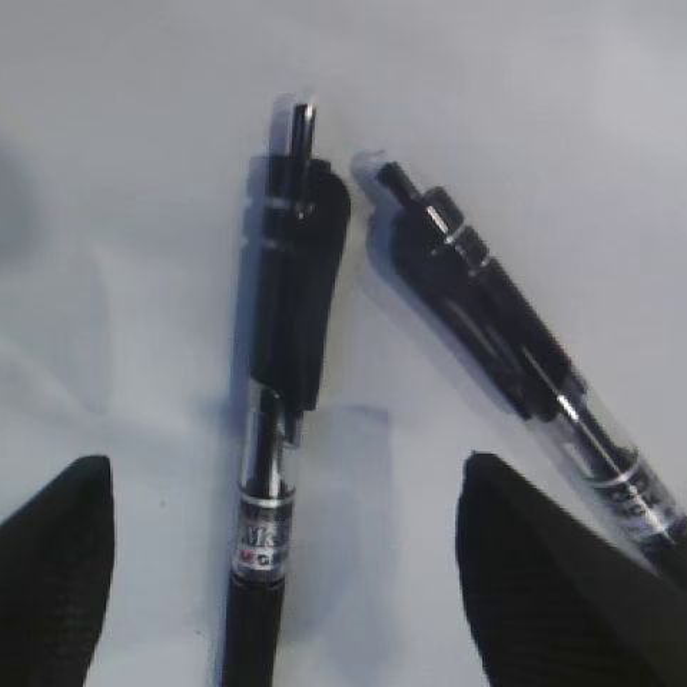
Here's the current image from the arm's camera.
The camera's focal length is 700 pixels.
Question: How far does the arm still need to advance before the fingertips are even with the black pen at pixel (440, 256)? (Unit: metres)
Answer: The approach depth from the fingertips to the black pen at pixel (440, 256) is about 0.023 metres.

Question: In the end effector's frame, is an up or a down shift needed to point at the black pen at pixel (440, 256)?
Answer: In the tool frame, pointing straight at the black pen at pixel (440, 256) requires the gripper to move up.

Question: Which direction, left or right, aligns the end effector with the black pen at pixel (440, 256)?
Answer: To grasp the black pen at pixel (440, 256), the jaws have to slide right.

